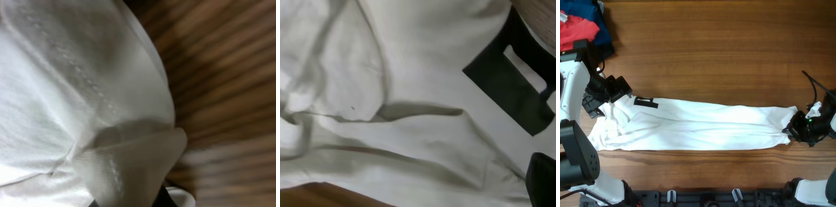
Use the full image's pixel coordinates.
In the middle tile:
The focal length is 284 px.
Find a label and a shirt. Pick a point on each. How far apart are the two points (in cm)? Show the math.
Label: pixel (516, 75), depth ≈ 18.9 cm
Shirt: pixel (331, 40), depth ≈ 16.6 cm
Gap in the image plane ≈ 12.1 cm
Depth gap = 18.9 - 16.6 = 2.3 cm
Total distance = sqrt(gap in the image plane^2 + depth gap^2) = sqrt(12.1^2 + 2.3^2) = 12.3 cm
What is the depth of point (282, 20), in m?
0.157
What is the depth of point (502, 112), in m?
0.208
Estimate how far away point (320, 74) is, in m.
0.180
